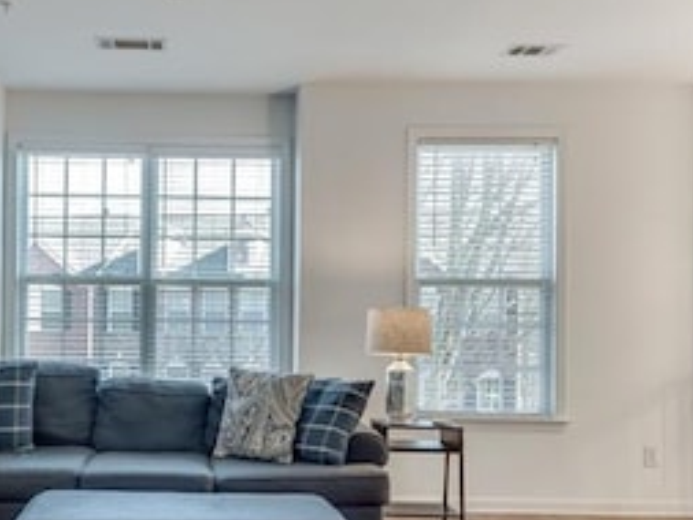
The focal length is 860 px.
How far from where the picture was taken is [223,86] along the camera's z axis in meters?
5.62

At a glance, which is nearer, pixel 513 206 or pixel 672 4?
pixel 672 4

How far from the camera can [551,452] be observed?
18.6 ft

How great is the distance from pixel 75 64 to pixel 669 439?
4374 millimetres

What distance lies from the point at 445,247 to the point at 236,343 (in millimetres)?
1493

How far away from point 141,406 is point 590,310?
2900mm

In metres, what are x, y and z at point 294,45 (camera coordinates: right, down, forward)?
(-0.31, -1.17, 4.82)

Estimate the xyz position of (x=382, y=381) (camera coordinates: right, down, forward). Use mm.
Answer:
(199, 779, 5553)

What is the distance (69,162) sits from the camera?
564cm

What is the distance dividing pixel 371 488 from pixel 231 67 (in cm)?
260

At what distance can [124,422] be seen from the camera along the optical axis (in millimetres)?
4728

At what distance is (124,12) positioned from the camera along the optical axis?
421cm

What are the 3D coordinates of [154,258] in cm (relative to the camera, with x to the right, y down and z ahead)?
(-130, -1, 568)

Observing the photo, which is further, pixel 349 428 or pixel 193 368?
pixel 193 368

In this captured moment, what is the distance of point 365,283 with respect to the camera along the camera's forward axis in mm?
5601

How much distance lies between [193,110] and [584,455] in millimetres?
3364

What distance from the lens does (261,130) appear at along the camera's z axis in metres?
5.84

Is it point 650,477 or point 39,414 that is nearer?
point 39,414

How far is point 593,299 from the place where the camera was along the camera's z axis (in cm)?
579

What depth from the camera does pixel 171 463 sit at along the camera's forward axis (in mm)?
4275

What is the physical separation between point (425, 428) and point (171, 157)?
2.42m
